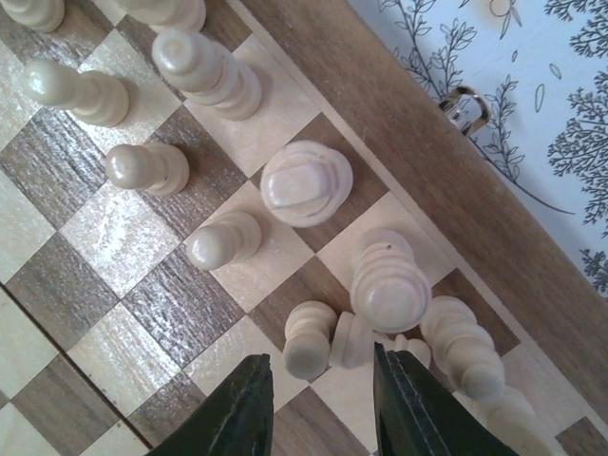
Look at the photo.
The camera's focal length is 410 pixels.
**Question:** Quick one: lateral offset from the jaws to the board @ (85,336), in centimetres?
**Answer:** Left by 8.3 centimetres.

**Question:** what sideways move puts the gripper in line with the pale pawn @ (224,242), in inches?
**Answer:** Left by 1.1 inches.

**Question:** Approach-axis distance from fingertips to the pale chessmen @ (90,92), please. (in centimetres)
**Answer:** 4.2 centimetres.

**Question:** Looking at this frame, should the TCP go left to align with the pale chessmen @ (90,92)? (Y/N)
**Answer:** Y.

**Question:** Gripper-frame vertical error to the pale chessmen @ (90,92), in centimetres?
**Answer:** Up by 5.8 centimetres.

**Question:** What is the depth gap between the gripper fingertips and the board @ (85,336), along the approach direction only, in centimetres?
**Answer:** 3.4 centimetres.

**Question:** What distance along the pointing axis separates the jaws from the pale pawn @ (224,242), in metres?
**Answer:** 0.019 metres.

